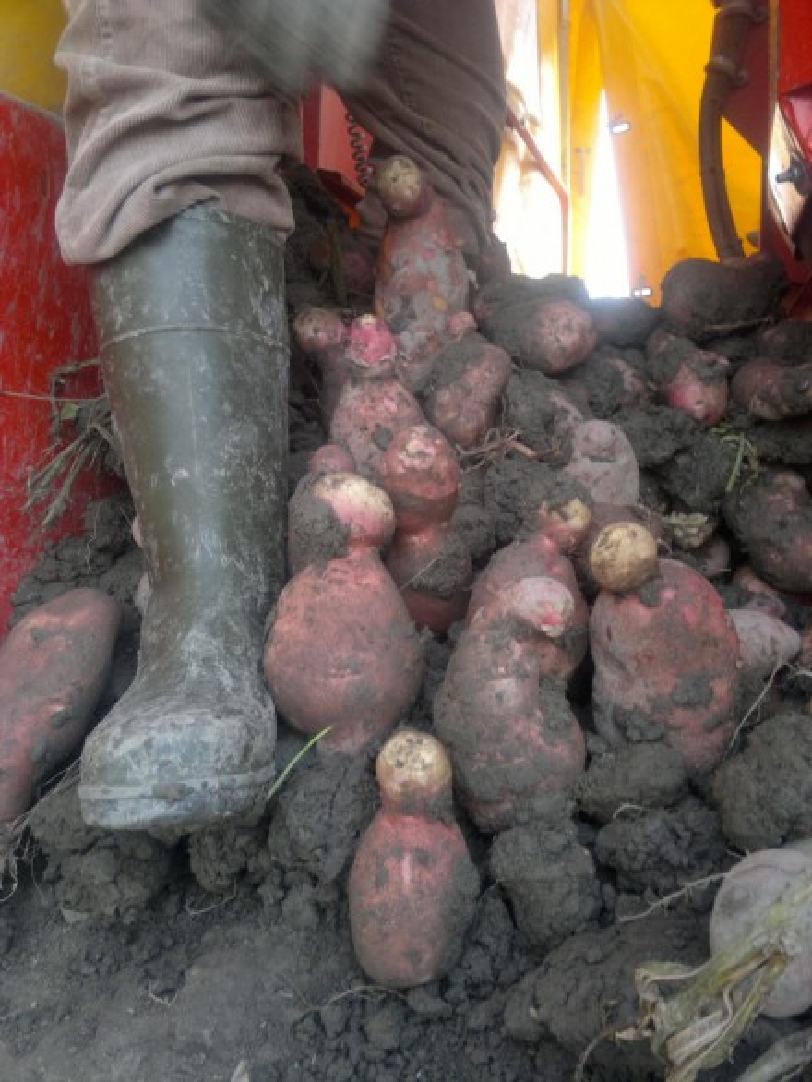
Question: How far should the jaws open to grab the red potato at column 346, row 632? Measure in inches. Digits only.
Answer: 3.1

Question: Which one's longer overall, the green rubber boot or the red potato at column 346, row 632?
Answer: green rubber boot

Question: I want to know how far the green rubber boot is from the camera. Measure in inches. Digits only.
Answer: 34.8

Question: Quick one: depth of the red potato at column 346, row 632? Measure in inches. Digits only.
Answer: 32.8

